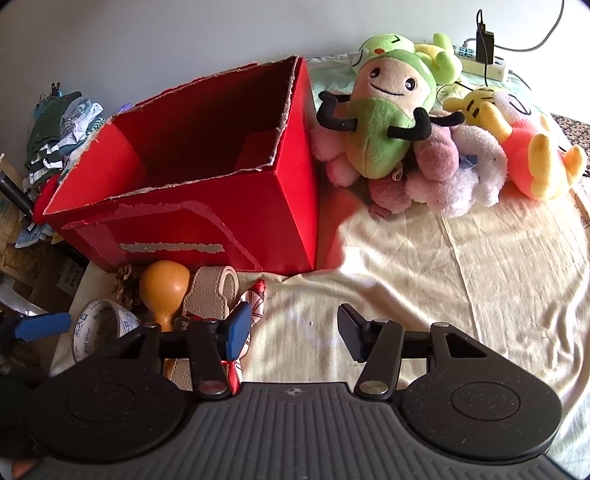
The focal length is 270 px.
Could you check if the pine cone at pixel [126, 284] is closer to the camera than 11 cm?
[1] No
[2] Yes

1

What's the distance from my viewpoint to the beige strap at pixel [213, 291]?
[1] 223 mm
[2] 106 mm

1

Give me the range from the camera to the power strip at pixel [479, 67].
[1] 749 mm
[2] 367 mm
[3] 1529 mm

2

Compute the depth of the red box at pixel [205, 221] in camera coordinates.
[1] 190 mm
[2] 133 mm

1

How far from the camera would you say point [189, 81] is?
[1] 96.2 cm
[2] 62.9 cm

2

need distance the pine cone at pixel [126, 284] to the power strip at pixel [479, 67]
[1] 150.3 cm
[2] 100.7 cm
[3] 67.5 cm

3

